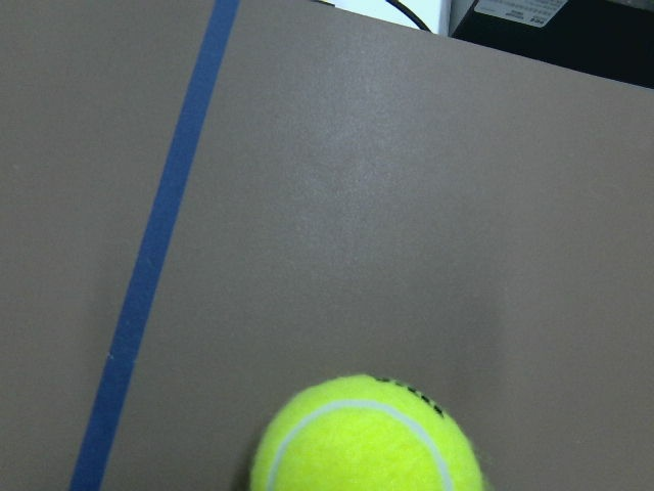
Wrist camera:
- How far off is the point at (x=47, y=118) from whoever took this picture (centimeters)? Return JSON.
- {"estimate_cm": 18.3}
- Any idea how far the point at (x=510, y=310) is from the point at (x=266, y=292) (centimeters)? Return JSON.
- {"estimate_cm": 10.1}
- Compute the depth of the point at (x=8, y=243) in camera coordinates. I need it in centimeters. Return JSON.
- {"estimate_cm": 17.2}
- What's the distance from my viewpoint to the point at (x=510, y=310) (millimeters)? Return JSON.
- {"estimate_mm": 196}
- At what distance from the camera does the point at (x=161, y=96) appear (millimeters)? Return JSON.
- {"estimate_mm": 192}
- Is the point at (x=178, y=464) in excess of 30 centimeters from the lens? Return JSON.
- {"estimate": false}
